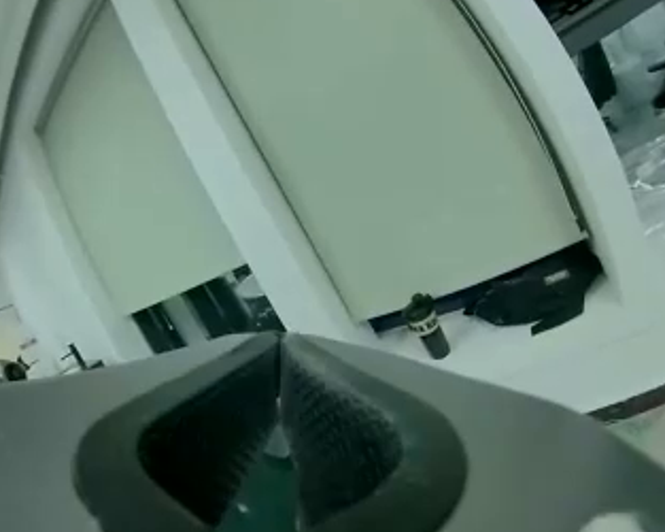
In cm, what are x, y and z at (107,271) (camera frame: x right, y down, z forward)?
(-147.0, 10.4, 184.5)

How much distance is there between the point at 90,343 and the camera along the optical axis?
208.1cm

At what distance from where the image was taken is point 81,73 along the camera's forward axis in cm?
121.0

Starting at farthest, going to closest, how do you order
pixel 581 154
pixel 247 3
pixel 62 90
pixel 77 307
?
1. pixel 77 307
2. pixel 62 90
3. pixel 247 3
4. pixel 581 154

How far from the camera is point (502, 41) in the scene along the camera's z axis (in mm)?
555

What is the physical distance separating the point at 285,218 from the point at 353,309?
1.311 ft

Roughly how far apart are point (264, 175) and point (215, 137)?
19.9 centimetres

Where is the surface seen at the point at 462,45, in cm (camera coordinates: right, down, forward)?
(34.3, -52.1, 65.2)

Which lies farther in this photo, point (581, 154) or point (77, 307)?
point (77, 307)

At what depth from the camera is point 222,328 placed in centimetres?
172.7

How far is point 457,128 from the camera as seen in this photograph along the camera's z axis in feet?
2.482

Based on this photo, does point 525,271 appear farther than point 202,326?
No

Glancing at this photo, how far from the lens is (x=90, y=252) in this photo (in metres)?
1.858

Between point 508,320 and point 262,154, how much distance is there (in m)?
0.898

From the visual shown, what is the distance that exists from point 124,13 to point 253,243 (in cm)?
102.3

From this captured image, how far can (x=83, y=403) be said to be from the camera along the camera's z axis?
0.058m

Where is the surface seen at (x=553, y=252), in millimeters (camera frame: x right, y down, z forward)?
(628, -11, 850)

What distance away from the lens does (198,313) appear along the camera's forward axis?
1640 mm

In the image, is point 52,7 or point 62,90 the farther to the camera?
point 62,90

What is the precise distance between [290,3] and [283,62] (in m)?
0.185

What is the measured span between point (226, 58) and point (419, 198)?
0.782 metres

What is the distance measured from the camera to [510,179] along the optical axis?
0.772 meters

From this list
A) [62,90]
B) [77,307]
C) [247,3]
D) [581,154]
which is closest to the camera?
[581,154]
